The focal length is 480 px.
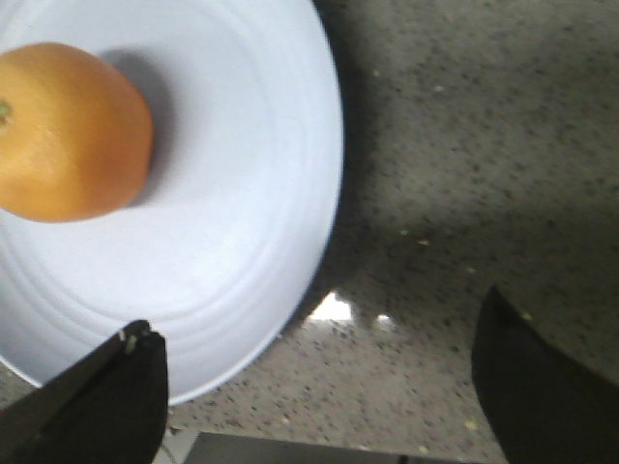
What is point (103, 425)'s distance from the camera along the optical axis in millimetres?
87

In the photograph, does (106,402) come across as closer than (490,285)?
Yes

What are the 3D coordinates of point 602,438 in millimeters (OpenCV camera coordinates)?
(42, 31, 67)

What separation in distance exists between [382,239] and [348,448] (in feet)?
0.30

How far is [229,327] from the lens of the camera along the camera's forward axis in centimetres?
20.9

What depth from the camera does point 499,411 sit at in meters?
0.10

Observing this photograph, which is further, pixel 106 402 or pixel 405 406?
pixel 405 406

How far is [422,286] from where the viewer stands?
0.645 ft

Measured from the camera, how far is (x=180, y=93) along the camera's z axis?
0.758 feet

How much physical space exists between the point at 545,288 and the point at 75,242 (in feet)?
0.73

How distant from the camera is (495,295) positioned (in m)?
0.18

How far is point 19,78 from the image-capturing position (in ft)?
0.60

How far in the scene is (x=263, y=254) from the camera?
0.21m

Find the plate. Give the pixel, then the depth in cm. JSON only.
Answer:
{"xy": [233, 222], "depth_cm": 22.0}

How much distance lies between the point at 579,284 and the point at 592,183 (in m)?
0.04

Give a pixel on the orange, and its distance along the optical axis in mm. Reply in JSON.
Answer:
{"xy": [68, 135], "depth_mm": 179}

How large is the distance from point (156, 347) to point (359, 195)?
0.12 meters

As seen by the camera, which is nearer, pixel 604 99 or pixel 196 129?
pixel 604 99

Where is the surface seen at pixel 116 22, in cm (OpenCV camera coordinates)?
(-9.4, -9.8, 23.8)
